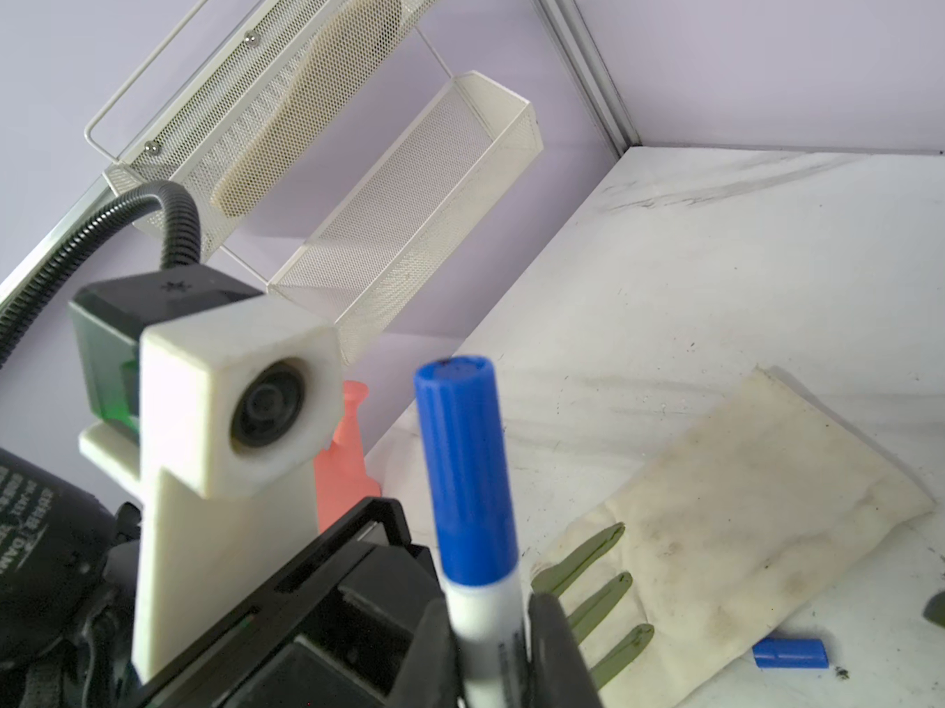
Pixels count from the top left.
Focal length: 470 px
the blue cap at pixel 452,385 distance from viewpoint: 7 centimetres
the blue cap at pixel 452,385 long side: 3 centimetres
